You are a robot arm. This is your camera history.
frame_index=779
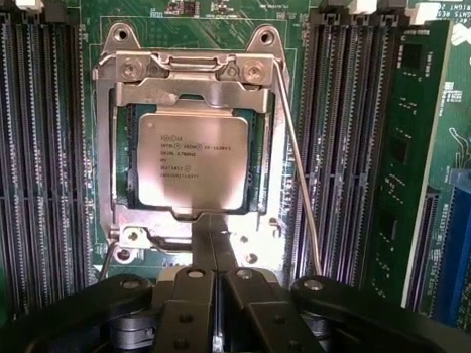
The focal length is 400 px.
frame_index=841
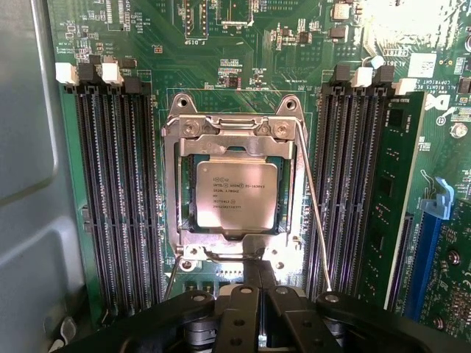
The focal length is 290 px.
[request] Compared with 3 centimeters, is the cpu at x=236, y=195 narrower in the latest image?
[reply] No
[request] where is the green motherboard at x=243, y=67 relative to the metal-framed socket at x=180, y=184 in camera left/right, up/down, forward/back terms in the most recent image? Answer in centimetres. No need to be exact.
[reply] 3 centimeters to the right, then 6 centimeters up, then 1 centimeter back
